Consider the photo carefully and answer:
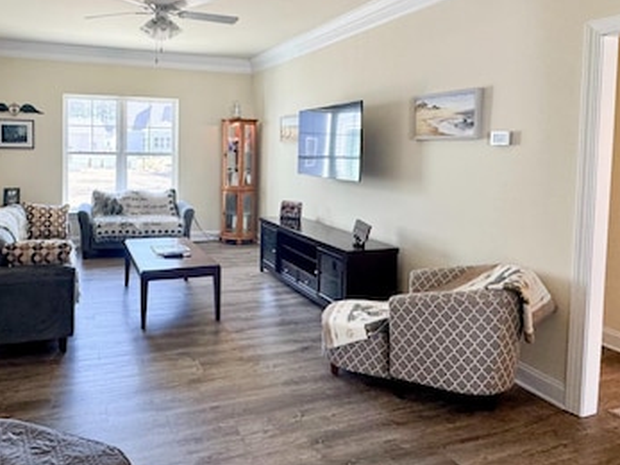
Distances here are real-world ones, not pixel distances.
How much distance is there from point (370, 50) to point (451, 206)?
1.78m

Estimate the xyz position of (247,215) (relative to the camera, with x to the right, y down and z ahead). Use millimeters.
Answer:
(-997, -293, 7209)

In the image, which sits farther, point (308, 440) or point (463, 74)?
point (463, 74)

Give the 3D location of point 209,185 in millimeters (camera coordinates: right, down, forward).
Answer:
(-1614, -774, 7306)

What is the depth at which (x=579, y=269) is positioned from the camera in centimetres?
298

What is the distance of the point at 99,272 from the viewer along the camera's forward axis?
5.31 metres

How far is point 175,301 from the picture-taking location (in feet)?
14.8

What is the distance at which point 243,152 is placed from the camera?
22.7 feet

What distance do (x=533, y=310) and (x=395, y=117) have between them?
2.03 metres

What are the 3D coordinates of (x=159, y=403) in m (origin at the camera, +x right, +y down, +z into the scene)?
(-0.89, 0.97, 2.80)

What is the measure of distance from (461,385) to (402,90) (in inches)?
94.9

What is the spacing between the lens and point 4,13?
4.24 meters

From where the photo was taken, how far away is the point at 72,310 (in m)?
3.20

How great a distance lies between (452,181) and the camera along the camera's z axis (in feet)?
12.3

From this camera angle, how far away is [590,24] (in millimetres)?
2743

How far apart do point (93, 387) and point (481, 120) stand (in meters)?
3.10

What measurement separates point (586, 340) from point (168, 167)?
18.6 feet

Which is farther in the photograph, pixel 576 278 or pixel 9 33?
pixel 9 33

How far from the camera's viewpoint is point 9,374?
2.95 m

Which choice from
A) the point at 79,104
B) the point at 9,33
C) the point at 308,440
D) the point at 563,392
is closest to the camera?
the point at 308,440

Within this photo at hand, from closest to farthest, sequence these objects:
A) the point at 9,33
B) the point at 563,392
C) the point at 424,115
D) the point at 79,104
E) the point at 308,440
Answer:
the point at 308,440 < the point at 563,392 < the point at 424,115 < the point at 9,33 < the point at 79,104

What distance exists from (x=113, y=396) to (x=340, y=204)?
3.16 metres

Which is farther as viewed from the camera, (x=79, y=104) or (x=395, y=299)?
(x=79, y=104)
